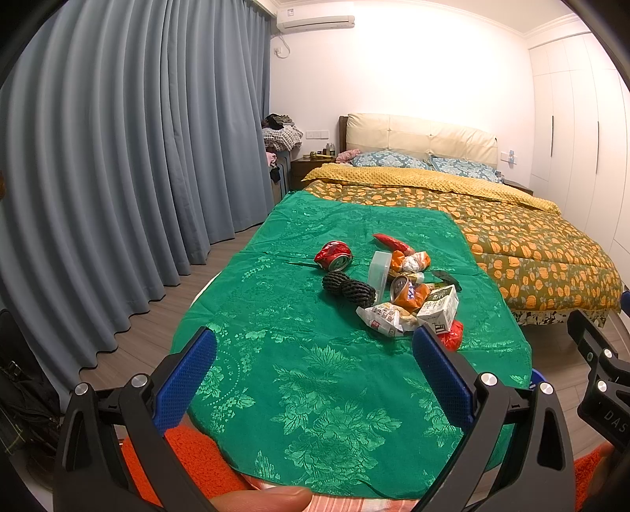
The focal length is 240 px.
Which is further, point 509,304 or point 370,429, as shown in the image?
point 509,304

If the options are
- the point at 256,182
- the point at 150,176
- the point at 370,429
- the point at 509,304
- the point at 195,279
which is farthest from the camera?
the point at 256,182

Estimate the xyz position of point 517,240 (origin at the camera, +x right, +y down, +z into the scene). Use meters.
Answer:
(0.755, -0.088, 0.657)

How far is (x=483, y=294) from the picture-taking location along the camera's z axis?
44.5 cm

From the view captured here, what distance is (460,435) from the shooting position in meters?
0.20

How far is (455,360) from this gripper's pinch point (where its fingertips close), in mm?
77

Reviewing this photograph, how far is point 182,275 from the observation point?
4.647ft

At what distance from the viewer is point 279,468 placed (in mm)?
197

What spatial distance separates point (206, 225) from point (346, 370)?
1618 millimetres

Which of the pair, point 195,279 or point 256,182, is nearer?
point 195,279

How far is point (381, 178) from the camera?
1.27 m

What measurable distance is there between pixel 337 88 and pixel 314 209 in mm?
2096

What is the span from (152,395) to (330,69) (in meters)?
2.89

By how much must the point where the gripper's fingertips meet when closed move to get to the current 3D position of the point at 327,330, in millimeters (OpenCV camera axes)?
(22, 76, 263)

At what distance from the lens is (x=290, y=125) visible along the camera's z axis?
2.29 m

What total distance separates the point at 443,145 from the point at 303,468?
260.8cm

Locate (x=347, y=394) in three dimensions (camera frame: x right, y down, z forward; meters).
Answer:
(0.044, 0.173, 0.286)

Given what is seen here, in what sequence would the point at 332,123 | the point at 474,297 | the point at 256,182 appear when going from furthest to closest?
the point at 332,123 > the point at 256,182 > the point at 474,297

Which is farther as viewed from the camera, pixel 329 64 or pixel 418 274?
pixel 329 64

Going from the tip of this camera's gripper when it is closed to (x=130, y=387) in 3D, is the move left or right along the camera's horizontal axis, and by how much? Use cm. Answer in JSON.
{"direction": "left", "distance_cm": 6.5}

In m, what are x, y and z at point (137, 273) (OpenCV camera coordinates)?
(-0.977, 0.051, 1.073)

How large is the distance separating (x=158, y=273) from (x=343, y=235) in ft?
3.86

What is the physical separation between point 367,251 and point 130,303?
125.7 cm

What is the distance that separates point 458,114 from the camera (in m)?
1.85

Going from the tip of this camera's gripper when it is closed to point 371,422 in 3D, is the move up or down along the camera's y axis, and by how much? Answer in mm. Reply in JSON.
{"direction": "down", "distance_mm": 162}

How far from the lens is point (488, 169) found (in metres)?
1.76

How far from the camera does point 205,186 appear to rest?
1531 mm
